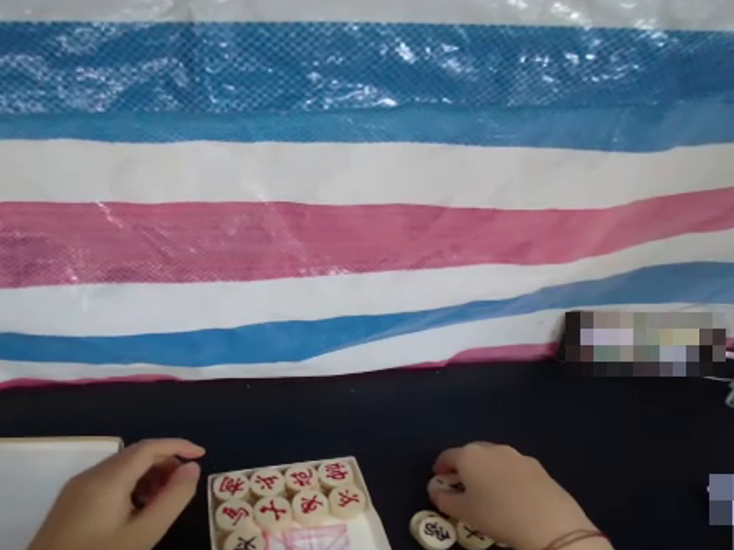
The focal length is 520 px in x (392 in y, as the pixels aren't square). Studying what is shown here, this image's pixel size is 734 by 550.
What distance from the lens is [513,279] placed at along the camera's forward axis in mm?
452

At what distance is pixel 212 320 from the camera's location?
15.02 inches

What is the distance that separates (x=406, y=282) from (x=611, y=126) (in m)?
0.19

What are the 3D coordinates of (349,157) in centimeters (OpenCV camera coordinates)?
(-1.1, -9.3, 31.8)

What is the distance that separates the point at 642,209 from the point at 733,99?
0.385 feet

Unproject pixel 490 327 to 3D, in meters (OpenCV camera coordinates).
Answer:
(0.130, 0.074, 0.570)

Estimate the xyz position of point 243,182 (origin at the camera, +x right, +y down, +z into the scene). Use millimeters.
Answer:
(-78, -76, 322)

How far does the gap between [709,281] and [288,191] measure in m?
0.47

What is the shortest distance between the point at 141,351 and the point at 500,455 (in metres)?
0.28

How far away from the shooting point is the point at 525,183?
348 millimetres

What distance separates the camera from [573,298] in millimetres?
540

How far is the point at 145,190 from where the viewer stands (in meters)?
0.32

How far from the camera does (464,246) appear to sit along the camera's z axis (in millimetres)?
395

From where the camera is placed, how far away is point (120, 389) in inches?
21.41

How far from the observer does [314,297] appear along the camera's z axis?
39.2 centimetres

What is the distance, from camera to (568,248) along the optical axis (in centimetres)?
43.0
